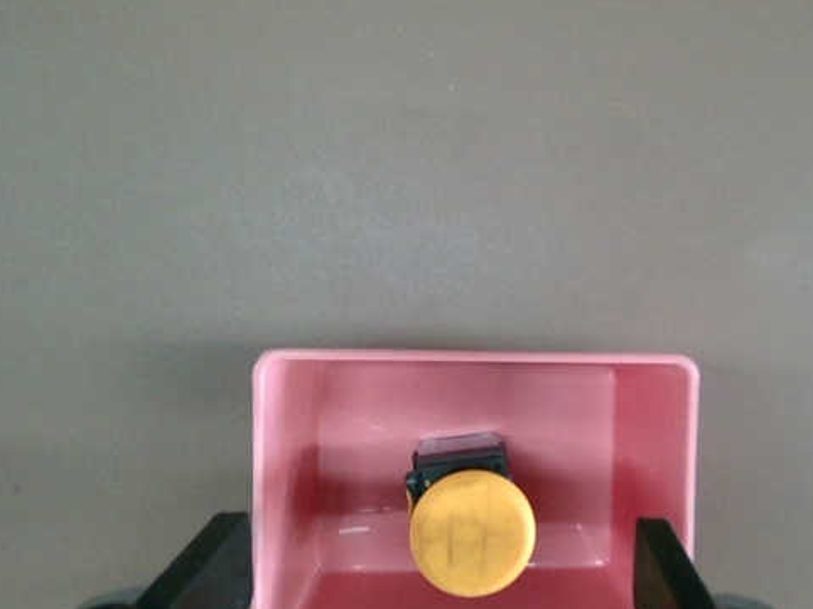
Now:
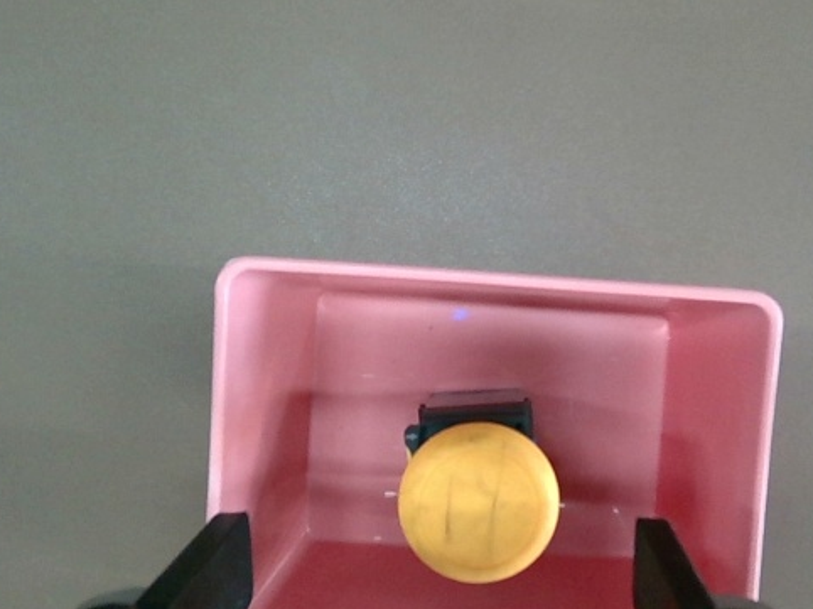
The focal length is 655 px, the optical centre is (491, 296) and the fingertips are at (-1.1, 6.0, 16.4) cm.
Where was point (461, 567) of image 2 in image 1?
[462, 585]
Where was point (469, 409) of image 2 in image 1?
[457, 455]
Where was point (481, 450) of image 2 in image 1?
[473, 493]
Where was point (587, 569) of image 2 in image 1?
[557, 578]
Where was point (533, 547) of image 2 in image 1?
[517, 565]
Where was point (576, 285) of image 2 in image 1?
[536, 357]
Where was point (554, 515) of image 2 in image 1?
[531, 538]
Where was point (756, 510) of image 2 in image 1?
[687, 522]
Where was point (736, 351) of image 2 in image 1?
[665, 399]
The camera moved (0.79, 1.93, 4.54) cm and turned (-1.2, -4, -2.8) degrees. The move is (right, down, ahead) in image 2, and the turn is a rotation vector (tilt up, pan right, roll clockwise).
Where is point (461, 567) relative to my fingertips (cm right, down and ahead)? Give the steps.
Same point in image 1: (462, 585)
Lens distortion: small
Corrected for the turn = (462, 585) rotated by (1.2, 4, 2.8) degrees = (494, 568)
Shift in x = 494 - 461 = 33 px
Pixels from centre = 494 - 491 = 3 px
Depth = (focal length * move right - pixels from centre * move ahead) / shift = (655 * 0.79 - 3 * 4.54) / 33 = (517.45 - 13.62) / 33 = 503.83 / 33 = 15.3 cm
Right of the camera = (x - centre x) * depth / focal length = (461 - 491) * 15.3 / 655 = -0.7 cm
Down from the camera = (y - centre y) * depth / focal length = (567 - 296) * 15.3 / 655 = 6.3 cm
From the fingertips = (right, down, depth) - fingertips = (-0.7, 6.3, 15.3) - (-1.1, 6.0, 16.4) = (0.4, 0.3, -1.1) cm
Between the fingers? yes
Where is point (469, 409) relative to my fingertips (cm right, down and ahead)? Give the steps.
Same point in image 1: (457, 455)
Lens distortion: small
Corrected for the turn = (457, 455) rotated by (1.2, 4, 2.8) degrees = (495, 440)
Shift in y = 440 - 409 = 31 px
Pixels from centre = 440 - 296 = 144 px
Depth = (focal length * move down - pixels from centre * move ahead) / shift = (655 * 1.93 - 144 * 4.54) / 31 = (1264.15 - 653.76) / 31 = 610.39 / 31 = 19.7 cm
Right of the camera = (x - centre x) * depth / focal length = (469 - 491) * 19.7 / 655 = -0.7 cm
Down from the camera = (y - centre y) * depth / focal length = (409 - 296) * 19.7 / 655 = 3.4 cm
From the fingertips = (right, down, depth) - fingertips = (-0.7, 3.4, 19.7) - (-1.1, 6.0, 16.4) = (0.4, -2.6, 3.3) cm
Between the fingers? no
